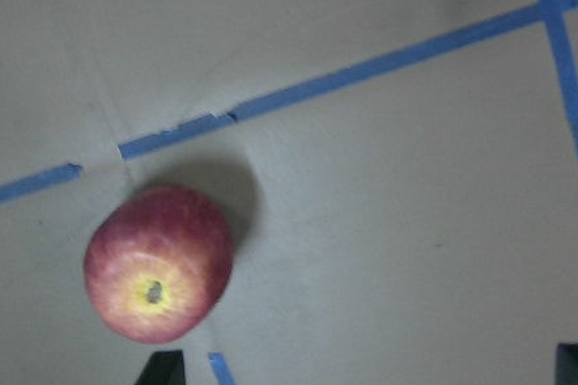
Could you estimate how far the red apple is from the fingertips of the gripper?
Answer: Around 16.2 cm to the red apple.
